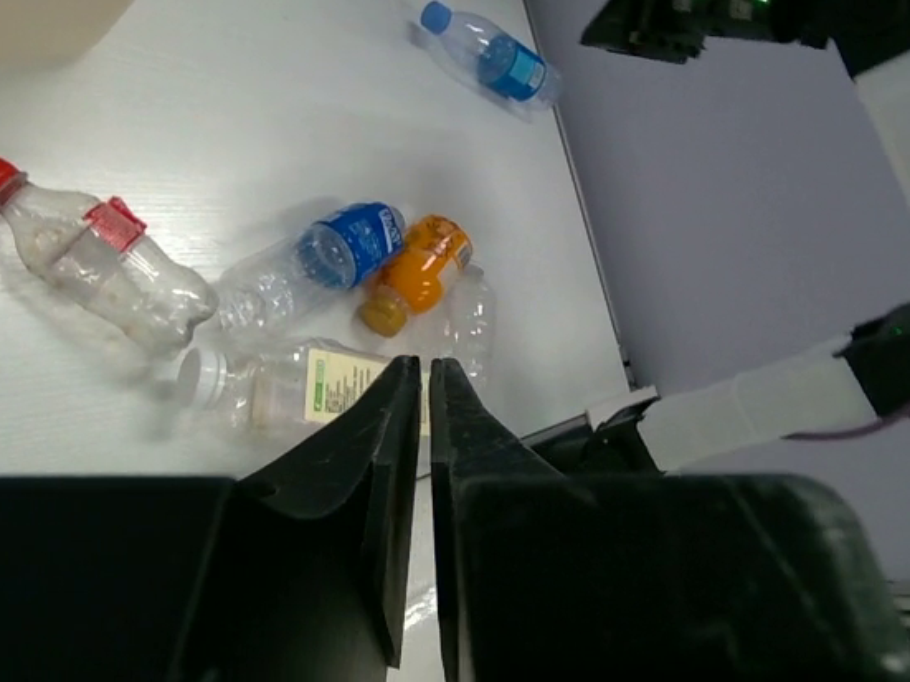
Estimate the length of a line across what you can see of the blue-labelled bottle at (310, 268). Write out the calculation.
Physical size ≈ 6.2 cm
Edges: (295, 238), (328, 303)
Apparent size = √((328 − 295)² + (303 − 238)²) = 73 px
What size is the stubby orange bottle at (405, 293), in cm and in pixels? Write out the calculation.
Physical size ≈ 12.2 cm
Edges: (378, 332), (454, 224)
Apparent size = √((454 − 378)² + (332 − 224)²) = 132 px
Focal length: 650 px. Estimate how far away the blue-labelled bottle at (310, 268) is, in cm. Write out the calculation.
Distance = focal length × physical size / apparent size = 650 × 6.2 / 73 = 55.2 cm
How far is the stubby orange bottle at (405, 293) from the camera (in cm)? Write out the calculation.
Distance = focal length × physical size / apparent size = 650 × 12.2 / 132 = 60.1 cm
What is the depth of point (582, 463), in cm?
67.4
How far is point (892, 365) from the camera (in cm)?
45.8
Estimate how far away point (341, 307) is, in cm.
57.9
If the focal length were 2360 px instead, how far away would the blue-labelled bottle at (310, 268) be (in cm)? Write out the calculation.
Distance = focal length × physical size / apparent size = 2360 × 6.2 / 73 = 200.4 cm
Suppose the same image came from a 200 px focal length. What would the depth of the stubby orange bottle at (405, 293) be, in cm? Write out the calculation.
Distance = focal length × physical size / apparent size = 200 × 12.2 / 132 = 18.5 cm
